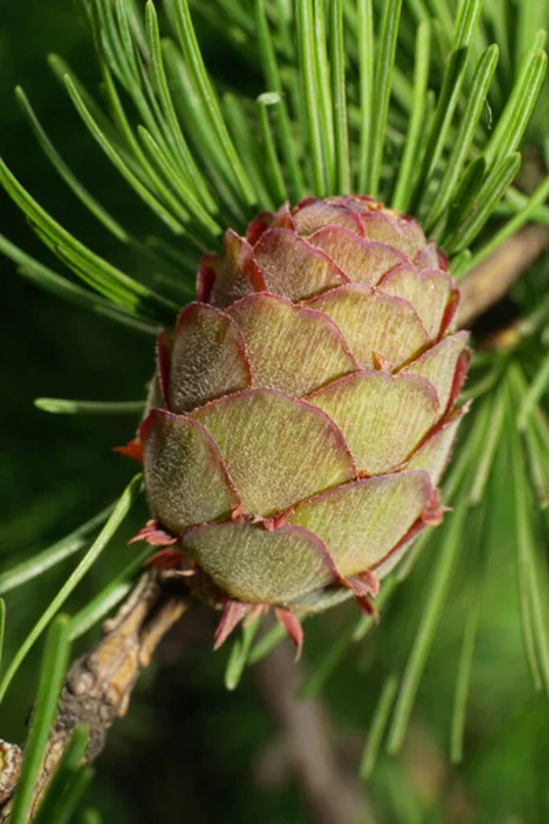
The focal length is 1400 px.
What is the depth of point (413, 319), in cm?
7.8
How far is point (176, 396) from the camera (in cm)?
8.0
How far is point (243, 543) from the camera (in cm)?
7.7
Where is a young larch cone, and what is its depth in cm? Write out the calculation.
Pixel: (304, 411)
Opposite edges: (221, 642), (365, 197)
Size in the image = √((365 − 221)² + (642 − 197)²) = 468 px
True size ≈ 2.6 cm
Depth = focal length × true size ÷ size in the image = 1400 × 2.6 ÷ 468 = 7.8 cm
